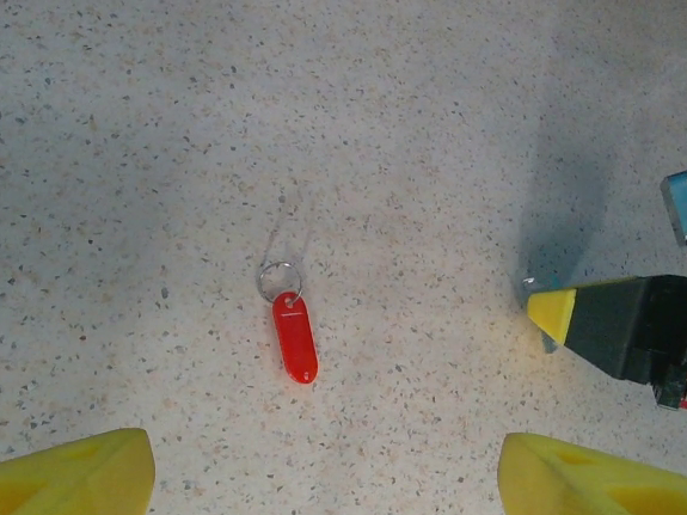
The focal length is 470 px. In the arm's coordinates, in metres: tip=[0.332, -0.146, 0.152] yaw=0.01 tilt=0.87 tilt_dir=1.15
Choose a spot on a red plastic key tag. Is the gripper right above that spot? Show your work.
Red plastic key tag: pixel (296, 338)
Where the gripper would land: (191, 440)
Error right in the picture ≈ 0.048 m
Error up in the picture ≈ 0.051 m
Picture right, in the arm's axes = (cos(yaw), sin(yaw)) = (cos(0.01), sin(0.01)) = (1.000, 0.010)
Picture up, in the arm's axes = (-sin(yaw), cos(yaw)) = (-0.010, 1.000)
Move = error right · picture right + error up · picture up = 0.048 · (1.000, 0.010) + 0.051 · (-0.010, 1.000) = (0.047, 0.051) m
Goal = tip + move = (0.332, -0.146) + (0.047, 0.051) = (0.379, -0.095) m
Distance to move = √(0.047² + 0.051²) = 0.069 m
Lined up (within 0.02 m)? 0.069 ≥ 0.02, so no
